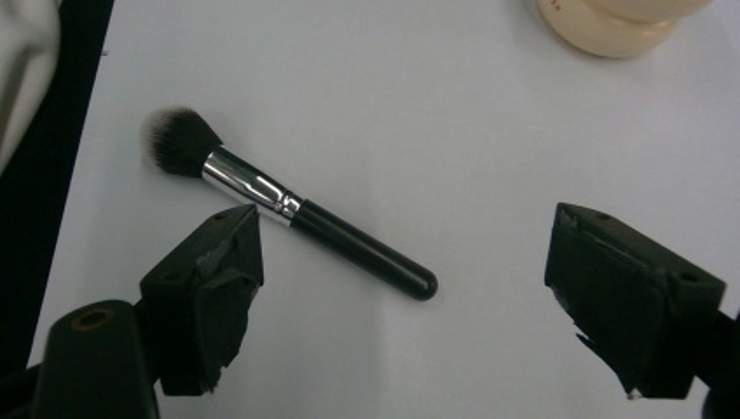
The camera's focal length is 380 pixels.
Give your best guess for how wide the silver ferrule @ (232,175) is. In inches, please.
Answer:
0.6 in.
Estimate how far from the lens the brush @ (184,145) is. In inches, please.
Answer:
7.3 in.
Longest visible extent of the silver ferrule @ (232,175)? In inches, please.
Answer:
2.0 in.
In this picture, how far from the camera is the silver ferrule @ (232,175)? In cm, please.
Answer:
18.7 cm.
